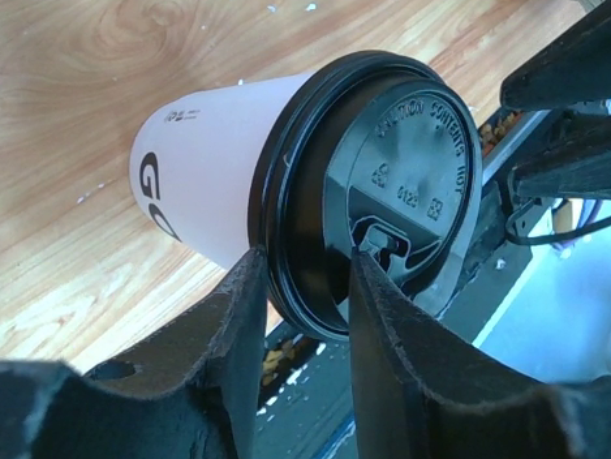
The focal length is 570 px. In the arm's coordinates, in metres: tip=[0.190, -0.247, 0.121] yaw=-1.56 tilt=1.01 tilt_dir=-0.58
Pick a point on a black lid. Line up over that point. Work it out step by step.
Black lid: pixel (369, 168)
Where the gripper would land: (307, 260)
Error right in the picture ~ 0.016 m
Error up in the picture ~ 0.024 m
Picture right, in the arm's axes = (cos(yaw), sin(yaw)) = (cos(-1.56), sin(-1.56)) = (0.011, -1.000)
Picture up, in the arm's axes = (-sin(yaw), cos(yaw)) = (1.000, 0.011)
Move = error right * picture right + error up * picture up = 0.016 * (0.011, -1.000) + 0.024 * (1.000, 0.011) = (0.024, -0.016) m
Target = tip + move = (0.190, -0.247) + (0.024, -0.016) = (0.214, -0.263) m
Distance to move = sqrt(0.024**2 + (-0.016)**2) = 0.029 m
Already lined up (within 0.02 m)? 0.029 >= 0.02, so no
